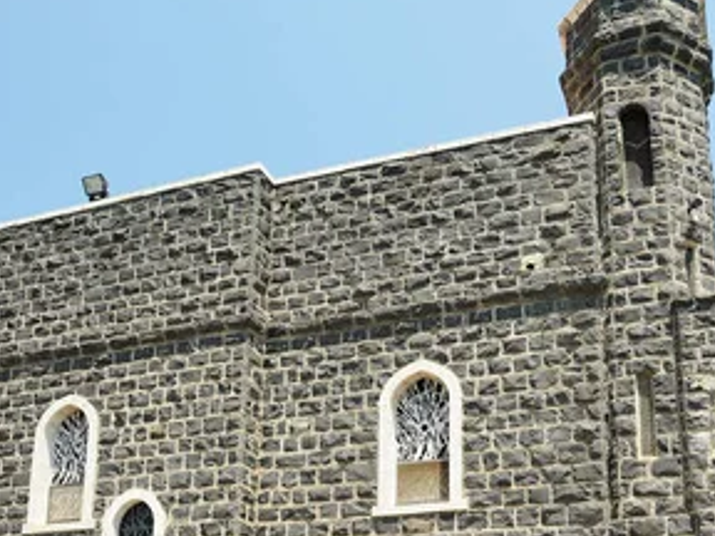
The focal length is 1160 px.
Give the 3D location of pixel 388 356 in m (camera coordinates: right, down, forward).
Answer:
(0.42, 1.17, 15.42)

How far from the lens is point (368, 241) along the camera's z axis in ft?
53.0

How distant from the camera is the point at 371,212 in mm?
16295

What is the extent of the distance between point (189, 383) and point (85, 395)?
1830mm

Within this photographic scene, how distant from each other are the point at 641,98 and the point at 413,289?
3937 millimetres

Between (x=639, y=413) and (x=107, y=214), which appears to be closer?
(x=639, y=413)

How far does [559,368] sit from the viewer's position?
46.9 feet

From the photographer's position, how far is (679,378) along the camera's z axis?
44.8 feet

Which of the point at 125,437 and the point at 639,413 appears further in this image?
the point at 125,437

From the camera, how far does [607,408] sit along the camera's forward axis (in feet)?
45.6

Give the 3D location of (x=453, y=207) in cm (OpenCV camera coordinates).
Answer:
(130, -82, 1573)

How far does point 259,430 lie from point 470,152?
15.7ft

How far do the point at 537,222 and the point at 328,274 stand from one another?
10.1 ft

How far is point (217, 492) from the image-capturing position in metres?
15.5

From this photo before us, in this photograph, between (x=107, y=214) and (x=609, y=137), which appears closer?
(x=609, y=137)

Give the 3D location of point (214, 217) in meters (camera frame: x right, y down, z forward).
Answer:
(-2.05, -0.73, 17.10)

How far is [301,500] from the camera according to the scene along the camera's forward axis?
605 inches

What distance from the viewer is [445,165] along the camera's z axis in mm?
15938

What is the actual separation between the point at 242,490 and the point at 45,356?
4.27 metres

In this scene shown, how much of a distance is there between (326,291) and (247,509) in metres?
3.15

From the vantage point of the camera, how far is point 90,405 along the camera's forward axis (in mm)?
17054
